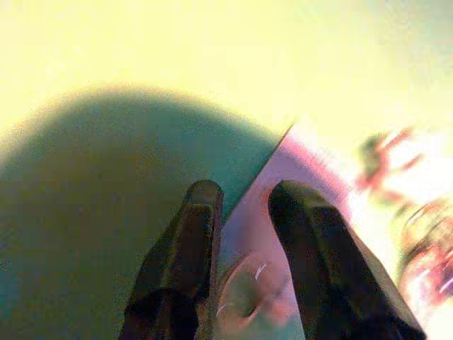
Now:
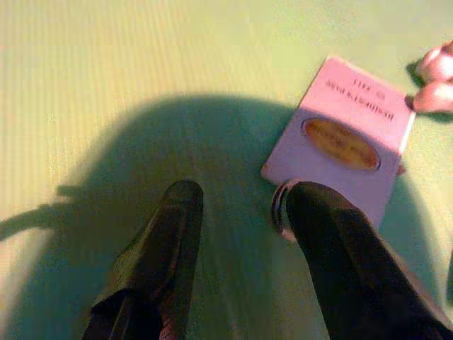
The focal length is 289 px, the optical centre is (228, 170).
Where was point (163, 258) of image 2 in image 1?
on the gripper
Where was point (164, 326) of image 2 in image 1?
on the gripper
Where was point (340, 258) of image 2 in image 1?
on the gripper
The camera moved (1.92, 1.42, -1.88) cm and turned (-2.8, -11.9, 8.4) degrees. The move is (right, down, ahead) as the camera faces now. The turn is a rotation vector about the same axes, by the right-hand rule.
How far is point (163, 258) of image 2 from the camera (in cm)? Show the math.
Same point in image 1: it moves with the camera, so can't triangulate
Depth ≈ 6.3 cm
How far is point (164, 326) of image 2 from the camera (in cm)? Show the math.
Same point in image 1: it moves with the camera, so can't triangulate
Depth ≈ 6.0 cm
